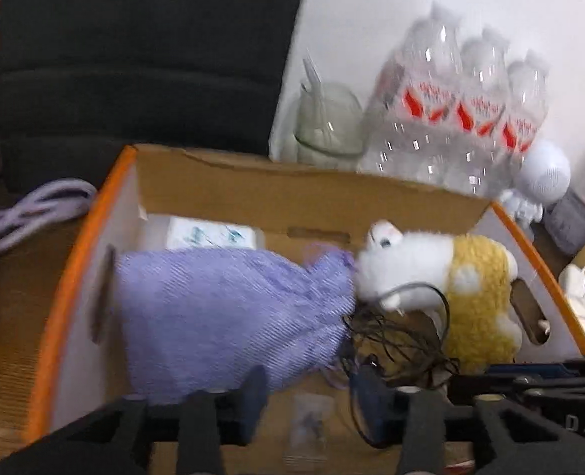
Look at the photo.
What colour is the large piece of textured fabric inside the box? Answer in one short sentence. The fabric is light purple.
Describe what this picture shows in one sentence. A gripper is in front of an open cardboard box holding a piece of fabric, a plush toy, a tangled cable and other small items, with bottles and a glass jar behind it.
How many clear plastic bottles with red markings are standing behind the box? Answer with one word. Three
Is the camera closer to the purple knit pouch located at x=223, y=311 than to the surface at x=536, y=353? yes
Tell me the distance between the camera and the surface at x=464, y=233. Depth: 13.7 in.
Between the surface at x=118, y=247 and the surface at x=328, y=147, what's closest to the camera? The surface at x=118, y=247 is closer.
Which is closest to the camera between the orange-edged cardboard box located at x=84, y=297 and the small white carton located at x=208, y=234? Should be the orange-edged cardboard box.
